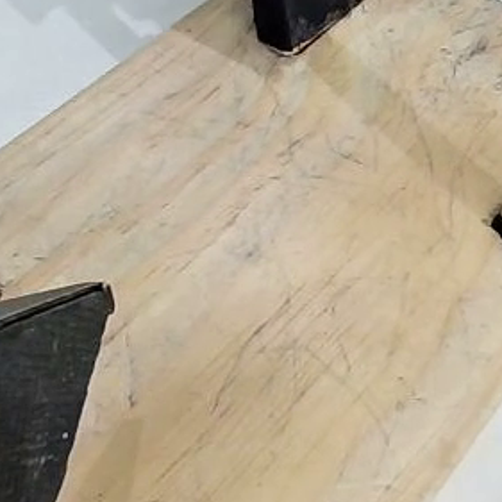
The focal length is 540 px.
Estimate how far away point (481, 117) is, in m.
0.163
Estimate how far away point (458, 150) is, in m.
0.156
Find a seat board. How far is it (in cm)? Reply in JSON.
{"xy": [301, 359], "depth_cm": 12.7}
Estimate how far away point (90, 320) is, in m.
0.094
